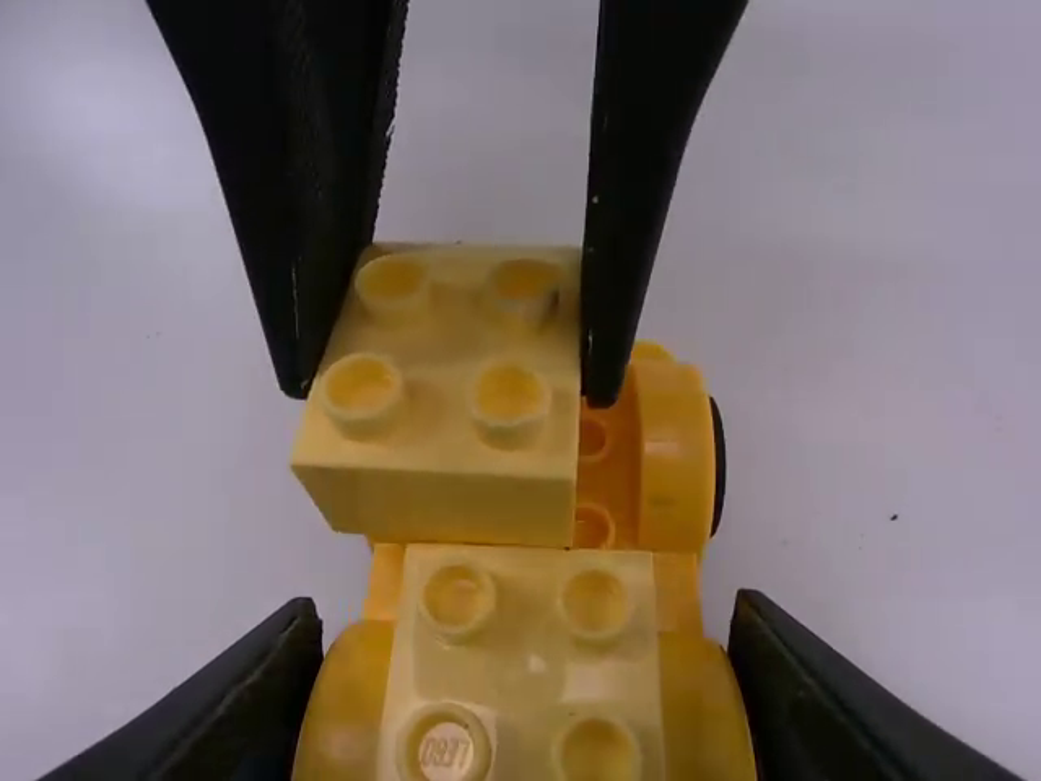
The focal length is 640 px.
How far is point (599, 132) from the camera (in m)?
0.058
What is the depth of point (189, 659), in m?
0.110
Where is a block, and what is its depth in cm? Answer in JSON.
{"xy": [439, 435], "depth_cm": 7.0}
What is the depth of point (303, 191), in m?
0.065
